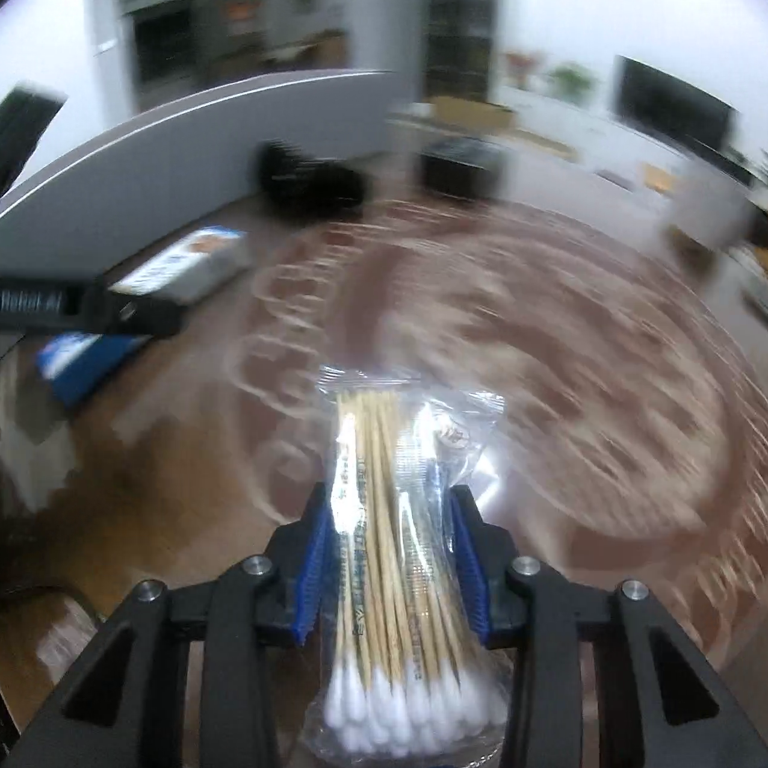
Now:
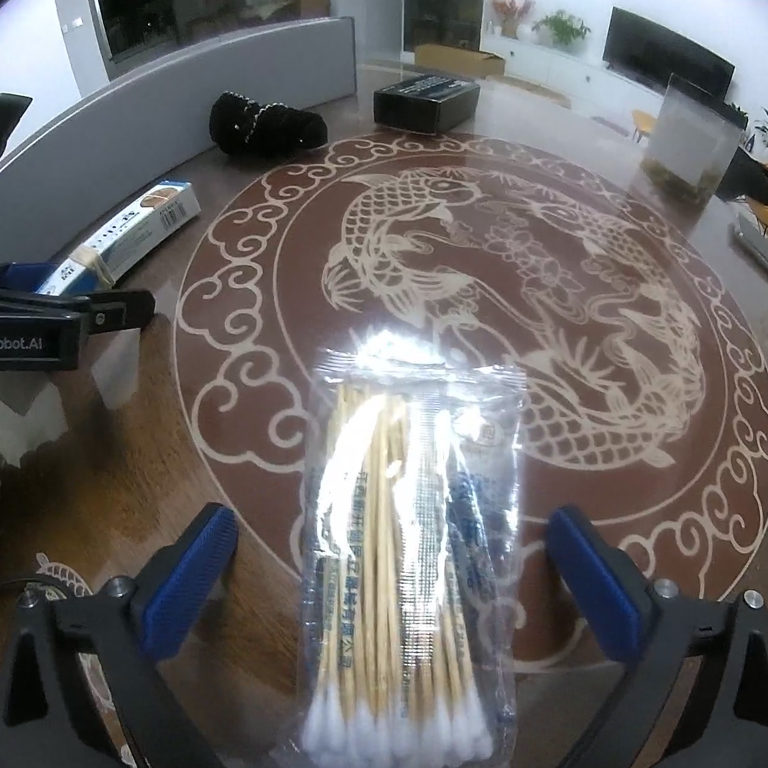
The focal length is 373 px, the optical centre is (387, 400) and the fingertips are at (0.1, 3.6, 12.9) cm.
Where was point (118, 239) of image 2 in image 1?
[165, 283]
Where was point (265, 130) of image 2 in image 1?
[316, 187]
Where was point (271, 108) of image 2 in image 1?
[322, 165]
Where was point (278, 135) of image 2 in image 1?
[326, 192]
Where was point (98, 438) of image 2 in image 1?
[131, 478]
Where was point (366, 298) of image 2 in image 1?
[419, 368]
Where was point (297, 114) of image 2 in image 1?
[349, 174]
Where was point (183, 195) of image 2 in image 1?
[232, 245]
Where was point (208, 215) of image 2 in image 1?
[258, 269]
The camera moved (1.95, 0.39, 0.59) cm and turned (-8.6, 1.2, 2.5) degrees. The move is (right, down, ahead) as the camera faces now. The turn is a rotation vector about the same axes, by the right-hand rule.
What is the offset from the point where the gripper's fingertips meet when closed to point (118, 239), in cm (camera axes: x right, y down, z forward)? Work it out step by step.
Same point in image 1: (165, 283)
Lens distortion: too large to triangulate
Depth ≈ 15.6 cm
Right of the camera ≈ -15.4 cm
Down from the camera ≈ -9.1 cm
Offset = (right, down, depth) - fingertips = (-15.4, -9.1, 15.6) - (0.1, 3.6, 12.9) = (-15.5, -12.7, 2.7) cm
Would the fingertips close on that exact spot? no
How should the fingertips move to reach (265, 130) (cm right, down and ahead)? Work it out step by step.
Same point in image 1: (316, 187)
Lens distortion: too large to triangulate
Depth ≈ 20.2 cm
Right of the camera ≈ -8.6 cm
Down from the camera ≈ -19.1 cm
Offset = (right, down, depth) - fingertips = (-8.6, -19.1, 20.2) - (0.1, 3.6, 12.9) = (-8.7, -22.7, 7.3) cm
Would the fingertips close on that exact spot? no
